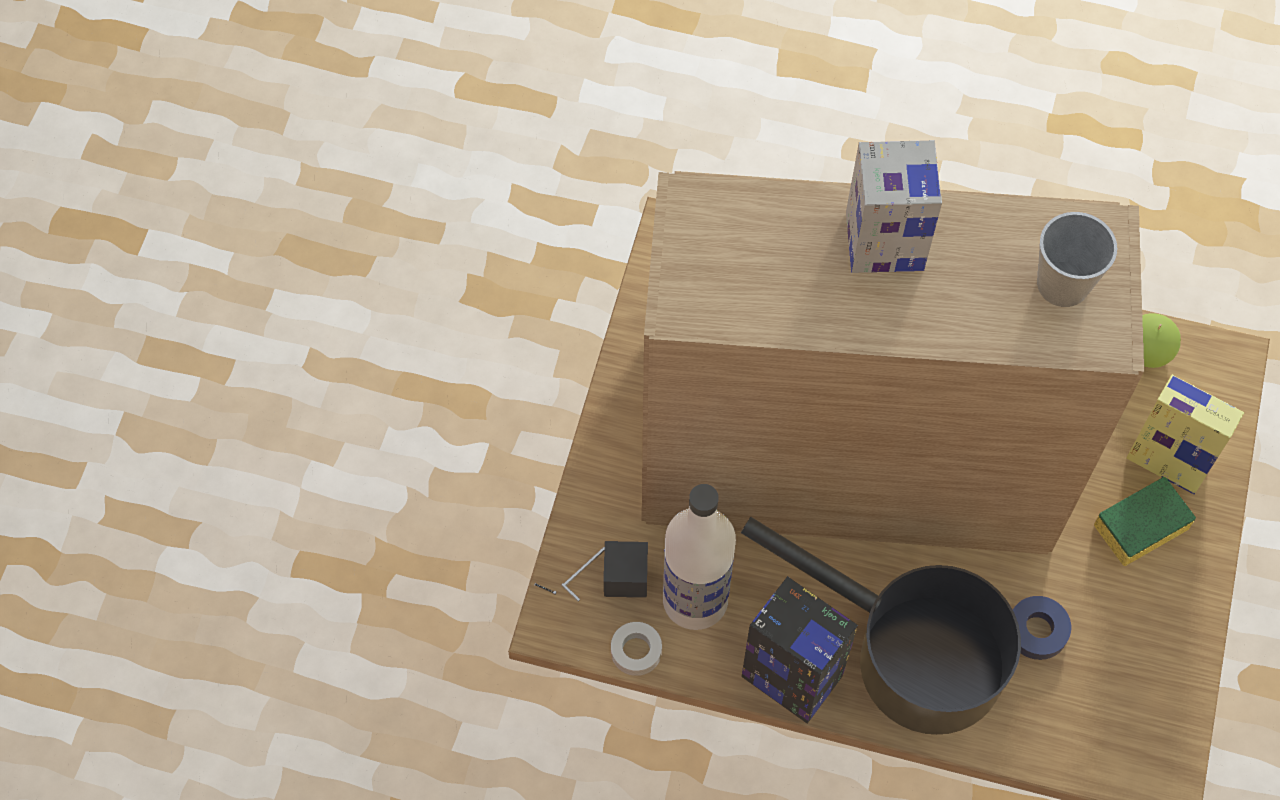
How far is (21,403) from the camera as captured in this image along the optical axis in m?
3.18

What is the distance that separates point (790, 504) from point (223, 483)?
1151mm

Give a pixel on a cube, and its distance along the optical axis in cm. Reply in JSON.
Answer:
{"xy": [625, 569], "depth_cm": 231.4}

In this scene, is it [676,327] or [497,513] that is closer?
[676,327]

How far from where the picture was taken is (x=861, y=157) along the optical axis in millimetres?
1904

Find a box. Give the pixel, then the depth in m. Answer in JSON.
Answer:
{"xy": [893, 206], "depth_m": 1.886}

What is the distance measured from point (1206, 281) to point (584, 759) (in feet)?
4.18

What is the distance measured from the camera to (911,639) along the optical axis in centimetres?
232.7

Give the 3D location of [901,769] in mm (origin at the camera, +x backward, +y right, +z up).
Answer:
(-2930, 378, -534)

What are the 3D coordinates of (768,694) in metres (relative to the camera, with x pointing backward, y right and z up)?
(-2.295, 0.145, -0.333)

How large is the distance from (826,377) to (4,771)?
1.53 m

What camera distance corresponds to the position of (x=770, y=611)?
84.93 inches

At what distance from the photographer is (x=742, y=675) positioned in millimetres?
2303

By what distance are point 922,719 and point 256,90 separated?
69.63 inches

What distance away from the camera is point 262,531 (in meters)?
3.09

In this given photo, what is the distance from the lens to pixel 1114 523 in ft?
7.73

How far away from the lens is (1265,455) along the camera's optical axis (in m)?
3.15

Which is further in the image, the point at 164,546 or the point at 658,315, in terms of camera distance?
the point at 164,546

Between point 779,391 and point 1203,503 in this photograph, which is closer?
point 779,391
